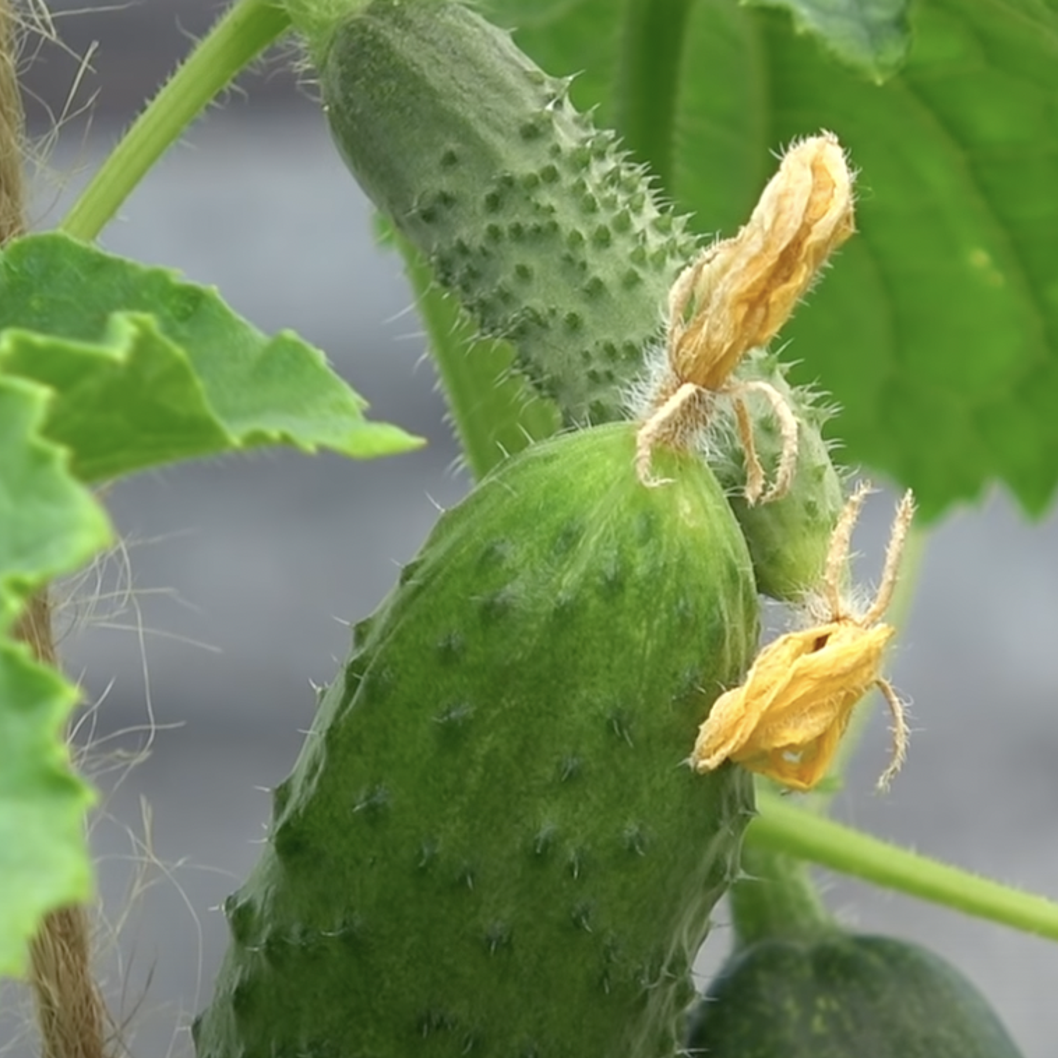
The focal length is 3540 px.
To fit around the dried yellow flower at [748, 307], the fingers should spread 0.3 in.
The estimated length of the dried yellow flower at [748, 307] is 1.1 in.
